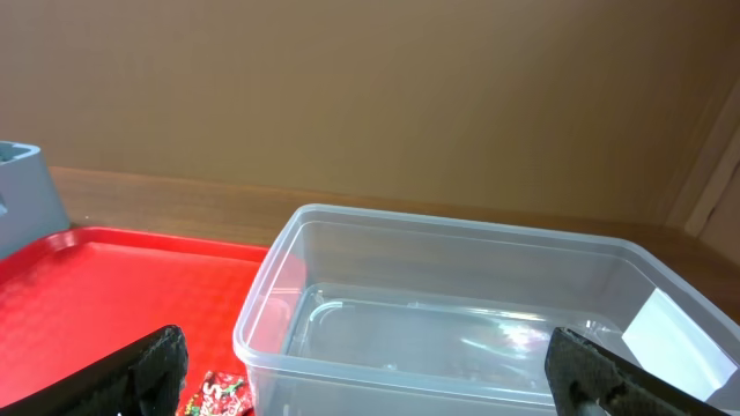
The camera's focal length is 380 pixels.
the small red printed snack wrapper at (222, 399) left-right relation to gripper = left
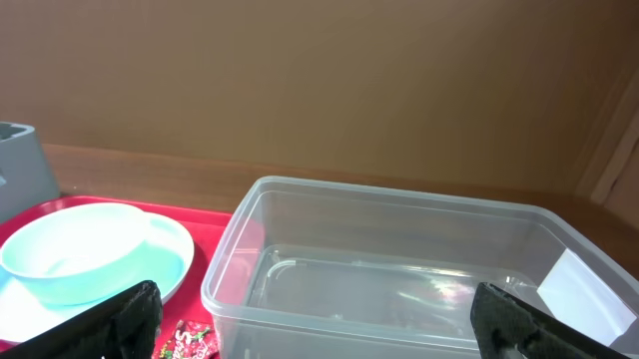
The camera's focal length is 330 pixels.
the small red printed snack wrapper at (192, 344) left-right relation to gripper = left
